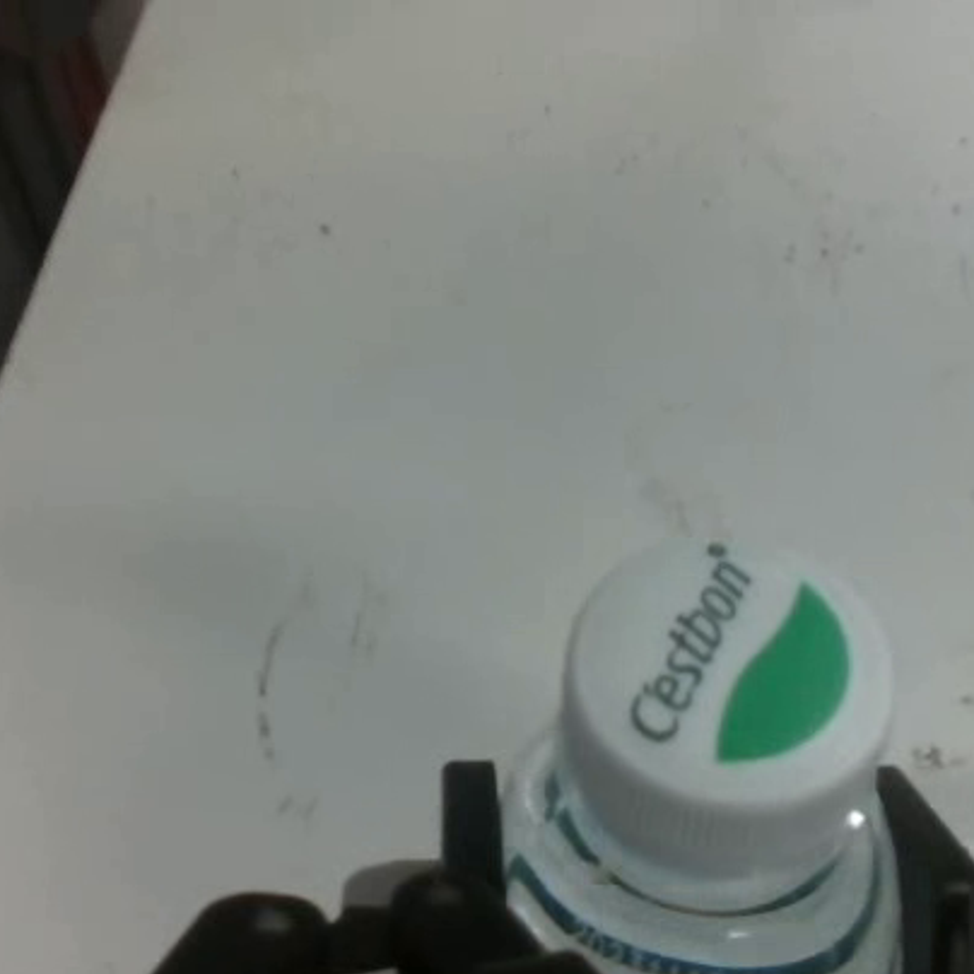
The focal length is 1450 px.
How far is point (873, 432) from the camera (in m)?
0.41
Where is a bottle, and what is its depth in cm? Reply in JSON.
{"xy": [700, 842], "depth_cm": 14.3}
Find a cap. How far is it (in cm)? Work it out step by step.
Position in the image: (726, 678)
Endpoints: (685, 903), (755, 553)
Size in the image = √((755 - 685)² + (903 - 553)²) = 357 px
Physical size ≈ 3.7 cm
Depth = focal length × physical size / size in the image = 1450 × 3.7 / 357 = 15.0 cm
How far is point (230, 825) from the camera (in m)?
0.36
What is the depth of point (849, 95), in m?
0.49
